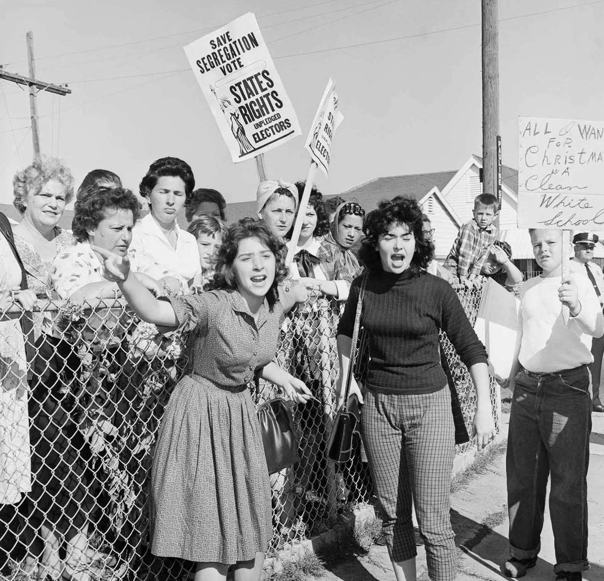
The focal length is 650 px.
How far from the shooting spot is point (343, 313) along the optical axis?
11.9ft

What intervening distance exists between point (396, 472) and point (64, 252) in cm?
201

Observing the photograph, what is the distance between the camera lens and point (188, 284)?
12.6 ft

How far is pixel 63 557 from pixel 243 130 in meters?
2.94

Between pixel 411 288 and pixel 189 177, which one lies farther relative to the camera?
pixel 189 177

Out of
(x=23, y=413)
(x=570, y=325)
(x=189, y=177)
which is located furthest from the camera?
(x=189, y=177)

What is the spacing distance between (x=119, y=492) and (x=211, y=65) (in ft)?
9.75

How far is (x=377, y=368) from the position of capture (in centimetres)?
340

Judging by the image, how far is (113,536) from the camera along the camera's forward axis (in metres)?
3.40

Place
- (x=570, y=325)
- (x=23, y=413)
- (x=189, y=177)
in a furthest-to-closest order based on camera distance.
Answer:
(x=189, y=177)
(x=570, y=325)
(x=23, y=413)

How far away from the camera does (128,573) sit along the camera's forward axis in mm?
3277

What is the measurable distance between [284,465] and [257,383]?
1.83 ft

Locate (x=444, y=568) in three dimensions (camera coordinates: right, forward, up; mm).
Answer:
(706, 3248, -1378)

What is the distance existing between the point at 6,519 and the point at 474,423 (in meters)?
2.51

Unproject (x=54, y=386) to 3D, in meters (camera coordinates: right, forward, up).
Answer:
(-1.17, 3.08, -0.45)

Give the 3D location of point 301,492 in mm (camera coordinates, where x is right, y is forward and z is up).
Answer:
(-6, 4086, -1263)

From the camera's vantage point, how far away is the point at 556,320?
369 centimetres

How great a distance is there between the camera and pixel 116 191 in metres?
3.34

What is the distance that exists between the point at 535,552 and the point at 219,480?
7.12 ft

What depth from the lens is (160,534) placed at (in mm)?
2695

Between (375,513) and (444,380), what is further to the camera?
(375,513)

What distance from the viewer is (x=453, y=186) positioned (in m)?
34.1
